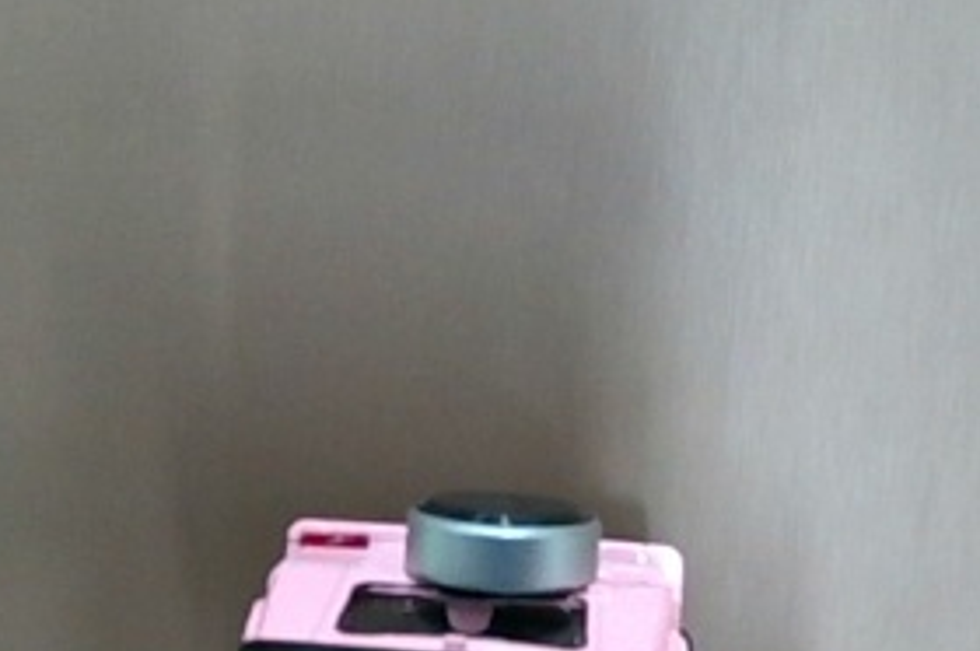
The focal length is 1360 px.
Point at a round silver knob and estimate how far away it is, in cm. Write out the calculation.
Location: (474, 540)
Edge pixels: (407, 544), (596, 544)
Size in pixels = 596 - 407 = 189 px
Physical size ≈ 1.9 cm
Distance from the camera = focal length · physical size / size in pixels = 1360 · 1.9 / 189 = 13.7 cm
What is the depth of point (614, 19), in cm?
17.0
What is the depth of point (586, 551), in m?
0.140
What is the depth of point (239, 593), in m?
0.178
